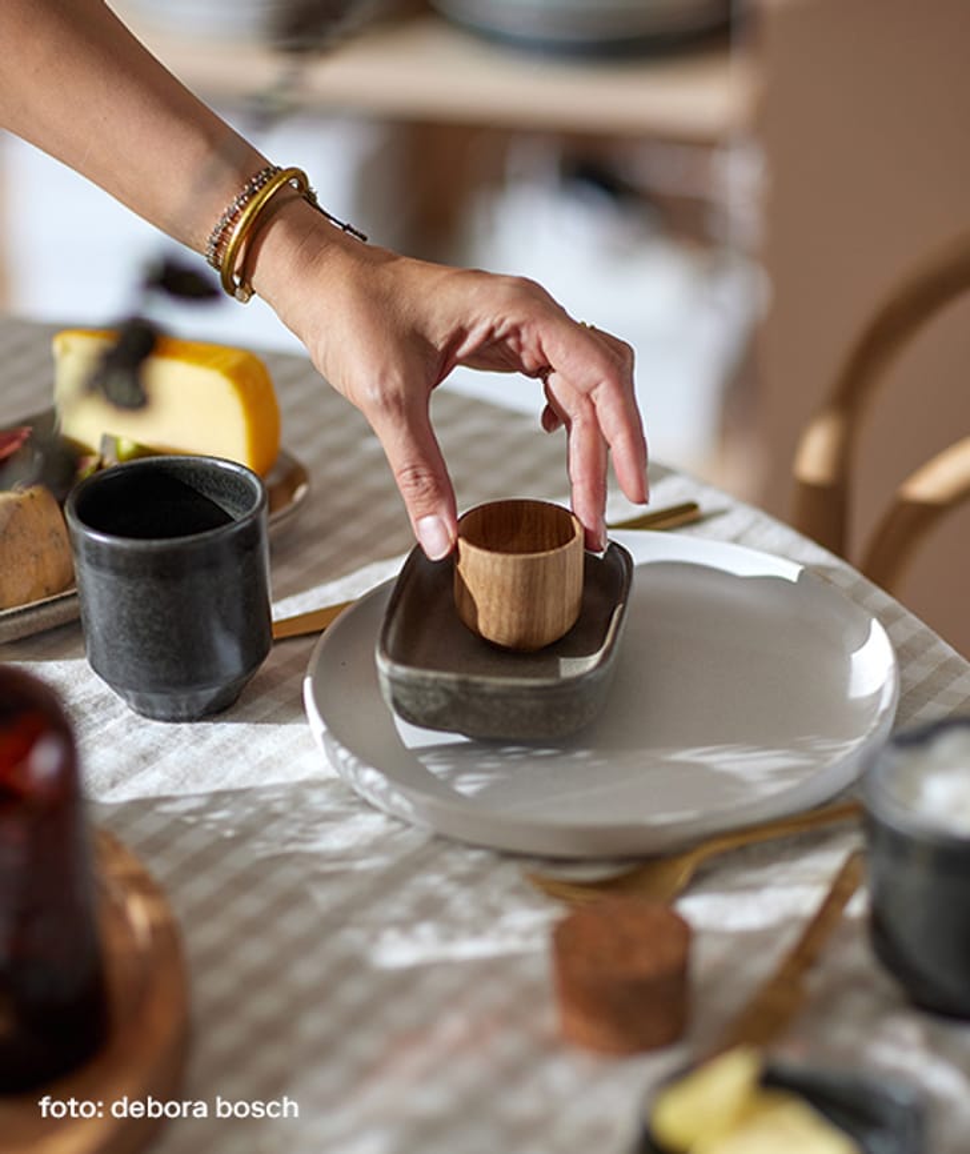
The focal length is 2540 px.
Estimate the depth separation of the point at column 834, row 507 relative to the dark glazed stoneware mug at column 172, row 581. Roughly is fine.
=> 36 cm farther.
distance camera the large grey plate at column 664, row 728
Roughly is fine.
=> 91 cm from the camera.
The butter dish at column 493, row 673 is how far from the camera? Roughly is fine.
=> I'd say 91 cm.
